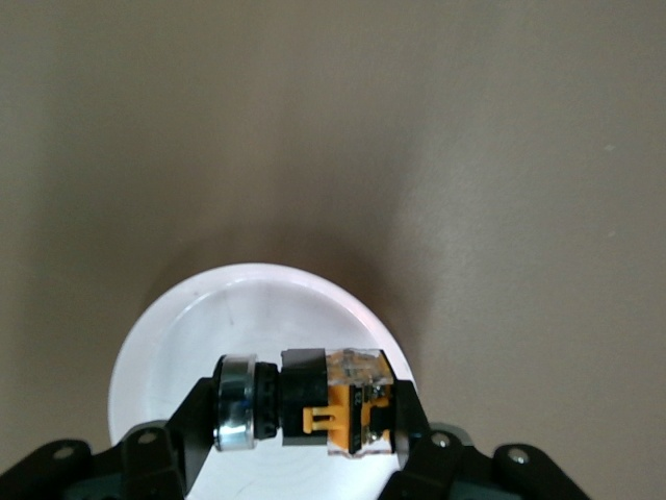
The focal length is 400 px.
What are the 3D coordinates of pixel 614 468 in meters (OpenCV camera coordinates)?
(0.162, 0.126, 0.232)

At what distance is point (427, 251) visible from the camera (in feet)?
0.775

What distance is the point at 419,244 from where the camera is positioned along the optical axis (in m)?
0.237

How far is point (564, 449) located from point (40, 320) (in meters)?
0.339

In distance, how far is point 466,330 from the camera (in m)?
0.236

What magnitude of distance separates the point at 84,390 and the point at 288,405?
19.7 centimetres

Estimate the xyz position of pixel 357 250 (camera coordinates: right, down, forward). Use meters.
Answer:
(0.013, -0.001, 0.240)

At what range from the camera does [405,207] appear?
0.775 feet

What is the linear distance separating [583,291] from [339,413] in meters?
0.169

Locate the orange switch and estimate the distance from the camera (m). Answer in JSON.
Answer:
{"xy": [331, 409], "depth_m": 0.139}

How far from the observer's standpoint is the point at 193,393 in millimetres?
140

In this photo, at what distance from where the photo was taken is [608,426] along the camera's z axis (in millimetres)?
231

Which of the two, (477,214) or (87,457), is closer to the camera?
(87,457)

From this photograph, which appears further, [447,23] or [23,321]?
[23,321]

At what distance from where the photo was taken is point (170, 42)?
24.5 cm

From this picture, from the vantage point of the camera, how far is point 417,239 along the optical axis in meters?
0.237

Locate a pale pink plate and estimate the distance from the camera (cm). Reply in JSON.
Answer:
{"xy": [199, 333], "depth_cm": 24.8}

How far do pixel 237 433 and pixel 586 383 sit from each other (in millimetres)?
202

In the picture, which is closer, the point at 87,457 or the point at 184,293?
the point at 87,457
